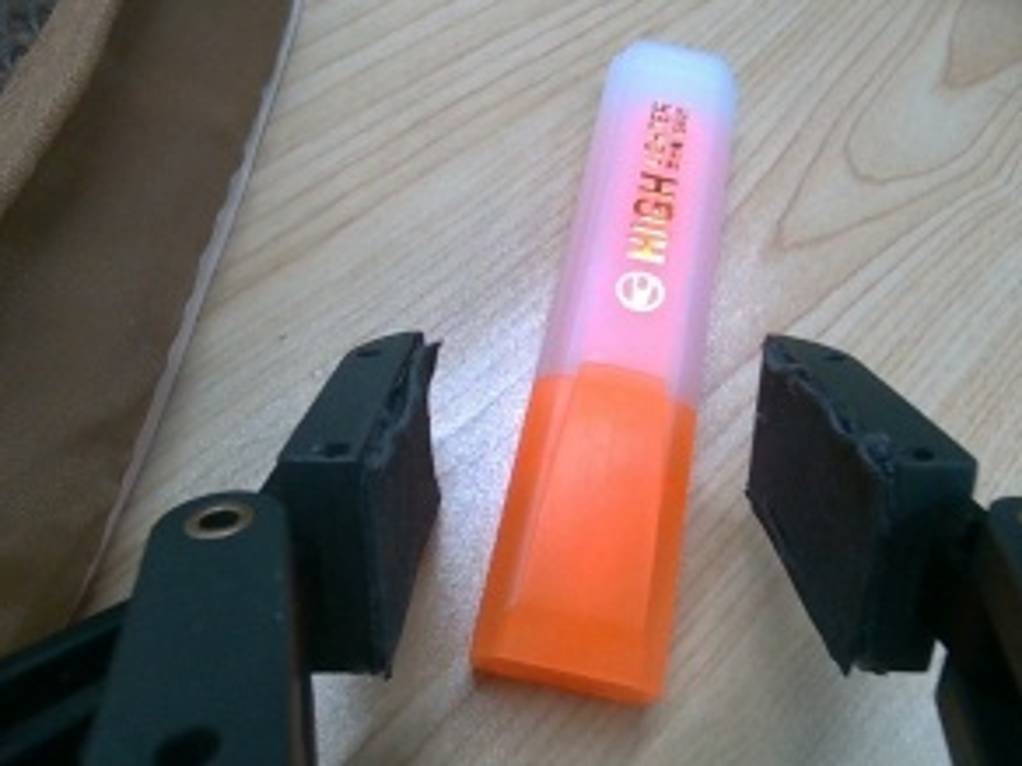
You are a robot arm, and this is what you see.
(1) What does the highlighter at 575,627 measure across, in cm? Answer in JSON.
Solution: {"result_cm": 2.2}
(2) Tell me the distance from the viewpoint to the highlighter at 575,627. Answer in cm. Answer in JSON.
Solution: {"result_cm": 9.1}
